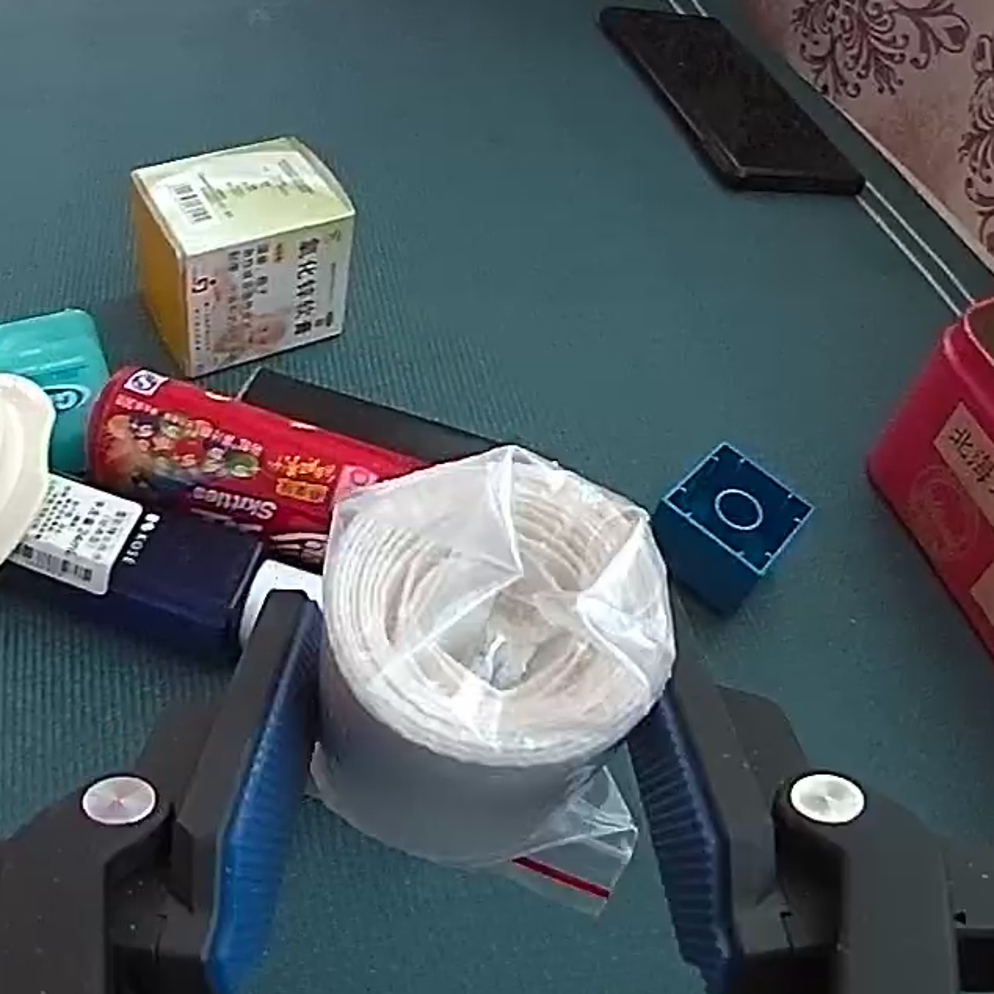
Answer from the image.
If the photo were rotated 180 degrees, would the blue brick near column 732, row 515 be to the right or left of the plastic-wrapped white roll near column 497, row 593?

Left.

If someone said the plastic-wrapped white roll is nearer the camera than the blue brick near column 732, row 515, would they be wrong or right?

Right.

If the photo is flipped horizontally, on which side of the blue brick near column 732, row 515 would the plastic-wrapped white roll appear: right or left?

Right.

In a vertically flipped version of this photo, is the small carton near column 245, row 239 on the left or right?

Left.

